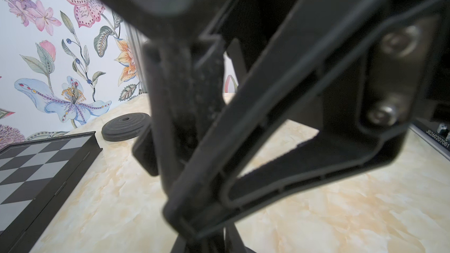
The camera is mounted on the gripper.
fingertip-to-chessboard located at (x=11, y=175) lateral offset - Left by 26.8 cm.
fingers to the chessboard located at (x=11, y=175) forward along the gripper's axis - 12.9 cm.
